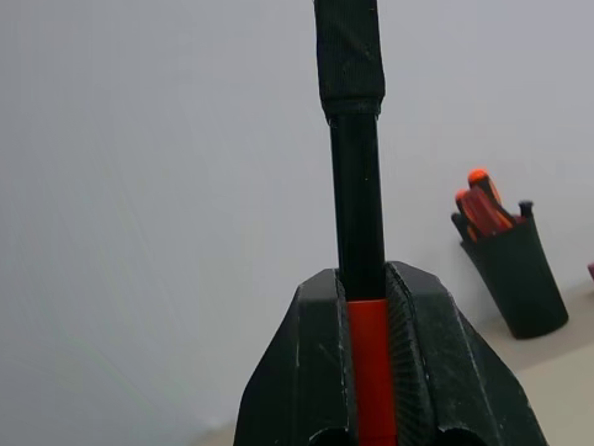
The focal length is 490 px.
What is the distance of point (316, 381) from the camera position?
0.206ft

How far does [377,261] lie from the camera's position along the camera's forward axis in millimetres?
95

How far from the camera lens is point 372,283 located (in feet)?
0.31

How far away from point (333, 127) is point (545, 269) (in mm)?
509

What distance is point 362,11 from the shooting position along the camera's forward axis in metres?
0.09

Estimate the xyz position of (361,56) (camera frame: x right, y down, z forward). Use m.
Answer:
(0.013, -0.032, 0.094)

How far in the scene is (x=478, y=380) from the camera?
6.1cm

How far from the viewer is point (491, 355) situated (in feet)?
0.23

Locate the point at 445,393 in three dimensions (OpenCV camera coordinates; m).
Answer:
(0.019, 0.021, 0.059)

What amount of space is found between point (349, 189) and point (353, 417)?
0.05 meters

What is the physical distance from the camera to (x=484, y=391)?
6.1 centimetres

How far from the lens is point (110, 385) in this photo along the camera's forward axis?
78.2cm

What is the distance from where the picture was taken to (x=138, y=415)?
774 mm

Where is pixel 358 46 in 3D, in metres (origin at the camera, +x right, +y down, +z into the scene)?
(0.012, -0.034, 0.094)
